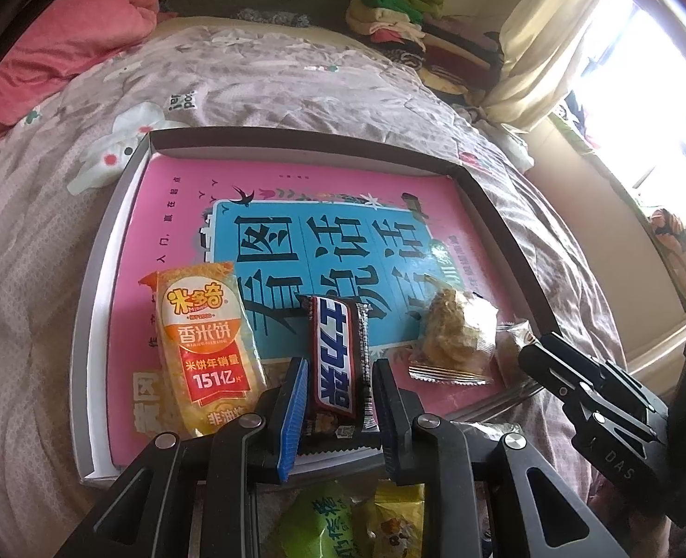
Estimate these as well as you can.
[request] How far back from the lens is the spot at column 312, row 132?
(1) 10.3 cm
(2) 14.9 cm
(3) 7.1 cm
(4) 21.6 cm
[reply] 4
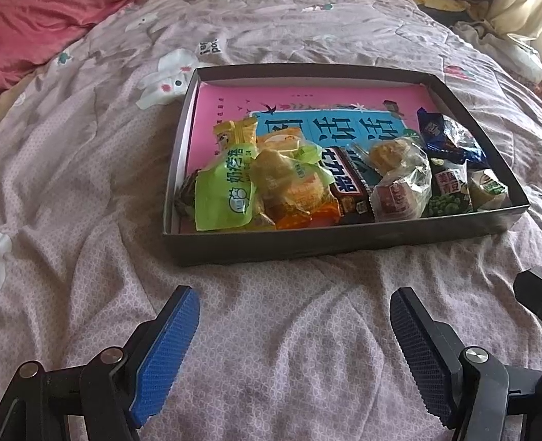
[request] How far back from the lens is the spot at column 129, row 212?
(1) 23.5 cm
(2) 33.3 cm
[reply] 1
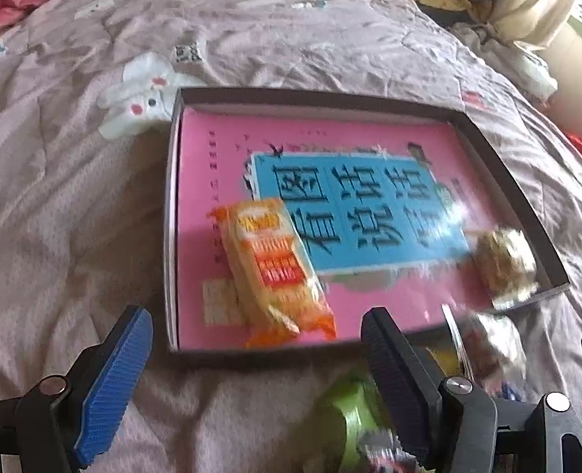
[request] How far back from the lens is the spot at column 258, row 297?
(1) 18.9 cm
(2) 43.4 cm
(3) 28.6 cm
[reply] 1
